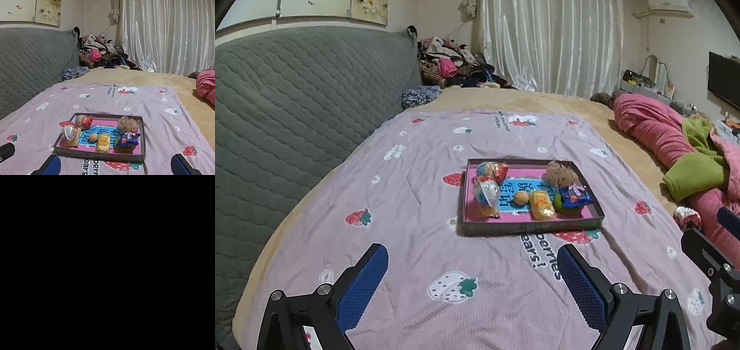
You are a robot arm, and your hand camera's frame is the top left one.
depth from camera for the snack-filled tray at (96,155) 37.0 cm
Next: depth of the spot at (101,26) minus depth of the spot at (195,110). 201.8 cm
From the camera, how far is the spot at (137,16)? 239.3 cm
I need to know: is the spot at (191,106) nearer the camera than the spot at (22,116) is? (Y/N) N
